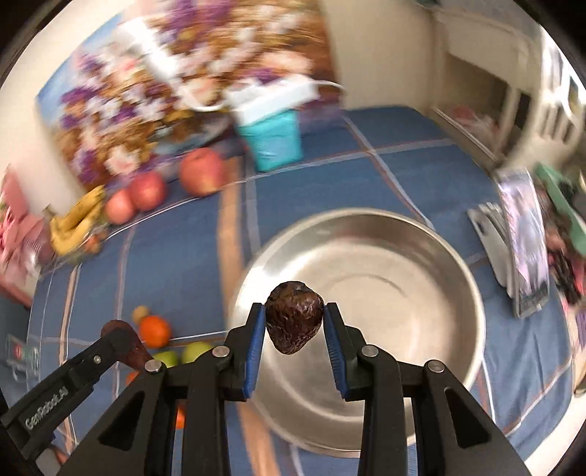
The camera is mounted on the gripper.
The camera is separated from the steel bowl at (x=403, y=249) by 211 millimetres.
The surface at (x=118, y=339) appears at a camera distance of 94 millimetres.
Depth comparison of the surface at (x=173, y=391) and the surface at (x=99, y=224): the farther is the surface at (x=99, y=224).
